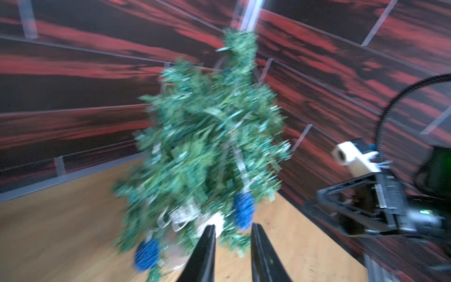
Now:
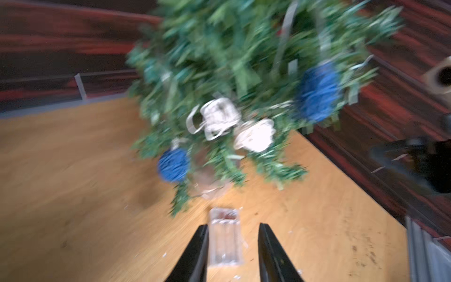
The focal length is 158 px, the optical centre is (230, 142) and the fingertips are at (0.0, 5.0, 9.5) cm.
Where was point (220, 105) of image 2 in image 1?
[184, 206]
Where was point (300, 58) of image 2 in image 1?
[234, 177]
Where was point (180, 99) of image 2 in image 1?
[154, 206]
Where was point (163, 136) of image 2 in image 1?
[139, 229]
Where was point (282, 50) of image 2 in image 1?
[223, 168]
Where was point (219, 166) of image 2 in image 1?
[187, 245]
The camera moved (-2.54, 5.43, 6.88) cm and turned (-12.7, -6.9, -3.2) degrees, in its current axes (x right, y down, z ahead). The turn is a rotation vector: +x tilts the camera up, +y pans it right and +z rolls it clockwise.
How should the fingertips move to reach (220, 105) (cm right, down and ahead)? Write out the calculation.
Same point in image 1: (184, 206)
Lens distortion: small, but non-square pixels can throw off triangulation
Depth by eye ≈ 13.3 cm
Right of the camera ≈ -0.8 cm
Down from the camera ≈ -2.9 cm
Offset = (right, down, depth) - fingertips = (-0.8, -2.9, 13.3) - (0.0, 5.0, 9.5) = (-0.8, -7.9, 3.8) cm
Between the fingers? no
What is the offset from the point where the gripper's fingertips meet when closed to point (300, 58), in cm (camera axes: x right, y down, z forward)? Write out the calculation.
Same point in image 1: (234, 177)
Lens distortion: small, but non-square pixels can throw off triangulation
Depth by eye ≈ 11.5 cm
Right of the camera ≈ 5.1 cm
Down from the camera ≈ -5.8 cm
Offset = (right, down, depth) - fingertips = (5.1, -5.8, 11.5) - (0.0, 5.0, 9.5) = (5.1, -10.8, 2.0) cm
Between the fingers? no
